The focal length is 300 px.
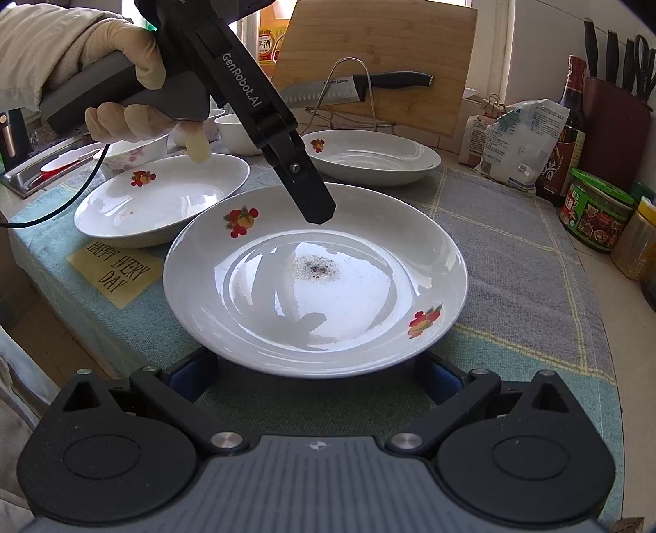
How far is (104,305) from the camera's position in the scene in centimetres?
17.3

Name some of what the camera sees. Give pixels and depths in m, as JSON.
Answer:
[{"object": "stained plate", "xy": [315, 288], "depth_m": 0.186}]

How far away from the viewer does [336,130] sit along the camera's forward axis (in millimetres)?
403

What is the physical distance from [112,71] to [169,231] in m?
0.122

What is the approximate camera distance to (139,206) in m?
0.274

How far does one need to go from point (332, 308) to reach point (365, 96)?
0.399m

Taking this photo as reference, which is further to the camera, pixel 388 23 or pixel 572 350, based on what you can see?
pixel 388 23

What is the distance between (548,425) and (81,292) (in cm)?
26.9

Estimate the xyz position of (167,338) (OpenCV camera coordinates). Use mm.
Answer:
(-86, 33, 157)

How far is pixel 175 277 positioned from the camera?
15.6 centimetres

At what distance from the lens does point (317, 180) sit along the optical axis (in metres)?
0.147

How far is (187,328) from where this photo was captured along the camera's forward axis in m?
0.116

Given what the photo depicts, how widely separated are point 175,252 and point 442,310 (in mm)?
154

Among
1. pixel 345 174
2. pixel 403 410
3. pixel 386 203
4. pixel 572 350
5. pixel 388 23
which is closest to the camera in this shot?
pixel 403 410

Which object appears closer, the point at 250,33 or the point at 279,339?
the point at 279,339

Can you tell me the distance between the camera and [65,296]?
18.1 centimetres

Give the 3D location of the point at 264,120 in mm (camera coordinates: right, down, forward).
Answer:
(-22, -65, 111)

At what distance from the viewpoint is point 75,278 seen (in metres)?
0.192
